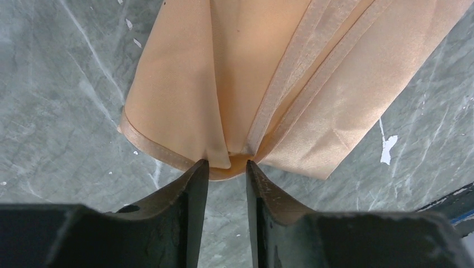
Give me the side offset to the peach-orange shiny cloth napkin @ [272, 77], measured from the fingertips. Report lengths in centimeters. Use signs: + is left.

-3

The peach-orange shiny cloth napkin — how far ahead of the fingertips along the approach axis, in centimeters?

3

